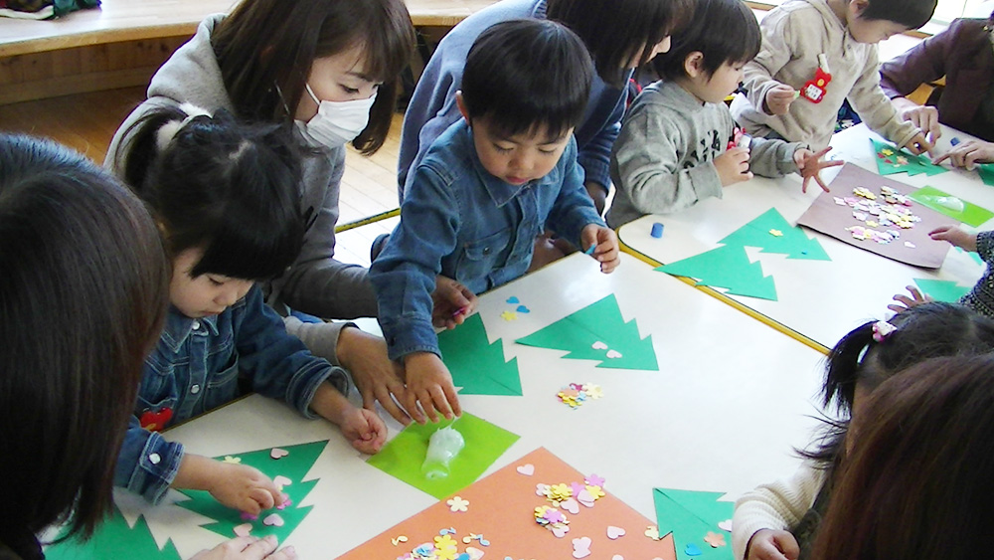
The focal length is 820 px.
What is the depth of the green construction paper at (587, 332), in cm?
131.5
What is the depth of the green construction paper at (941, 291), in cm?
161.2
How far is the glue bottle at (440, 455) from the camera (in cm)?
104.8
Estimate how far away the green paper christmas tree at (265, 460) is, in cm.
95.2
